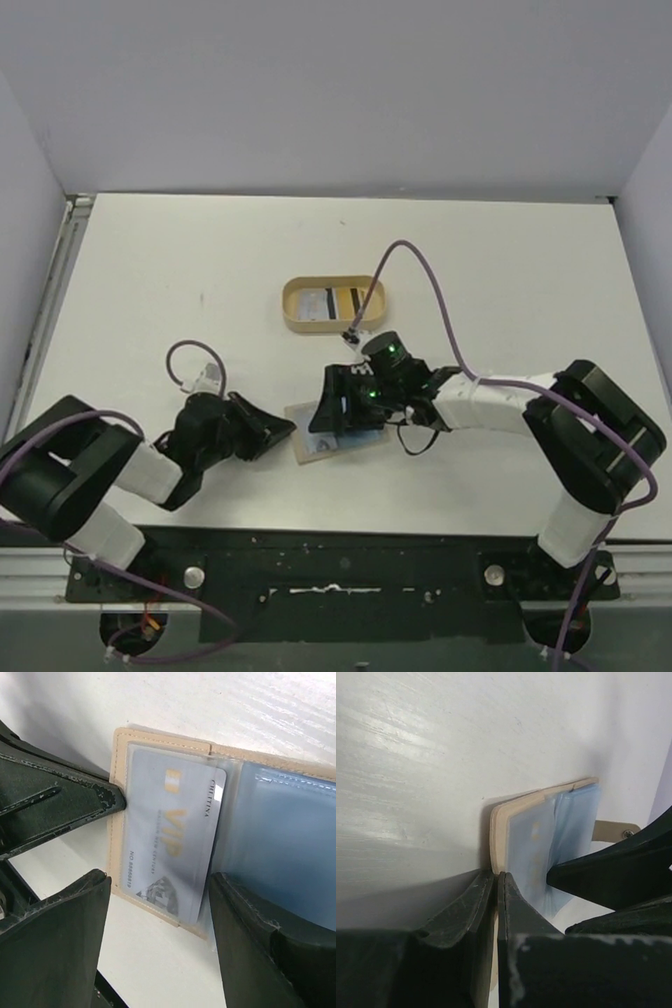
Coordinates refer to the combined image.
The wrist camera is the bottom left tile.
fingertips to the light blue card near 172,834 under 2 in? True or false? True.
